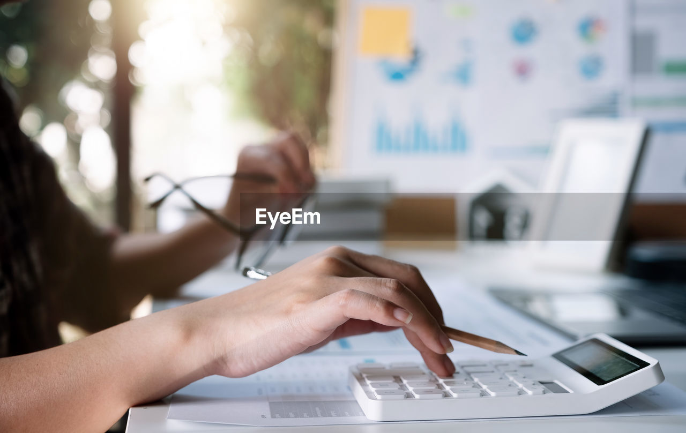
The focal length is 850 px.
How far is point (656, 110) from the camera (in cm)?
118.6
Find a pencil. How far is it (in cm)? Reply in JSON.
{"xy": [479, 341], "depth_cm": 52.3}
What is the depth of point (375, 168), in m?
1.253
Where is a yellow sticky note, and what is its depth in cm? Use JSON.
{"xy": [386, 32], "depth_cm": 125.3}
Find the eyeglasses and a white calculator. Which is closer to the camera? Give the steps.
Eyeglasses: pixel (248, 234), depth ≈ 73.8 cm
White calculator: pixel (508, 386), depth ≈ 50.3 cm
Compare the depths: 50.3 < 73.8
Closer to the camera: white calculator
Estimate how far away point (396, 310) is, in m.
0.487
